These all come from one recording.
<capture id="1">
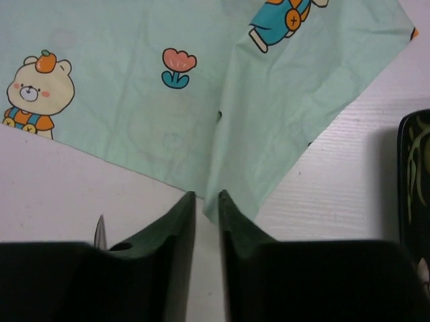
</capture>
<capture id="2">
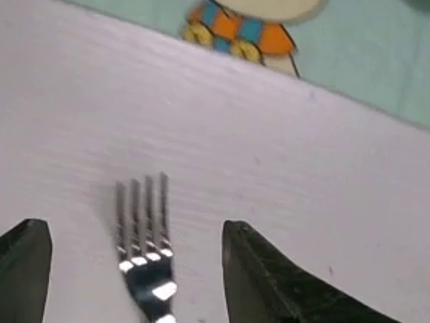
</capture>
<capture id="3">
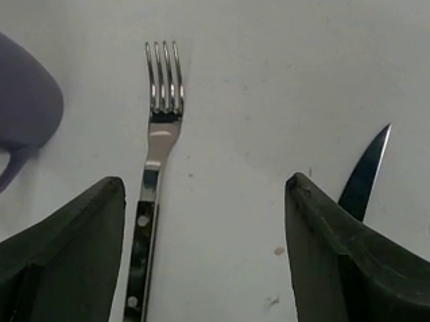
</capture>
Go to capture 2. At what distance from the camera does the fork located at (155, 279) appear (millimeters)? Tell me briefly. The fork located at (155, 279) sits about 269 millimeters away.
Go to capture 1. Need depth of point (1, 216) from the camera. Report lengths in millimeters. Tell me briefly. 264 millimeters from the camera.
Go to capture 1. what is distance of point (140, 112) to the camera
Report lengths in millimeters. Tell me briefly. Roughly 252 millimeters from the viewpoint.
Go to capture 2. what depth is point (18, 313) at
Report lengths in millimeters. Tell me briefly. Roughly 114 millimeters.
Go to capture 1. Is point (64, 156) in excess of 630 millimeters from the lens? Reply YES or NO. NO
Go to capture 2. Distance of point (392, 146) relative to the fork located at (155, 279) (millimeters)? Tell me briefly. About 141 millimeters, straight-line.
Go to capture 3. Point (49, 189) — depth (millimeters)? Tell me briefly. Close to 361 millimeters.
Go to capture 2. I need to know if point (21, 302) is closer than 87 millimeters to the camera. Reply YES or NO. NO
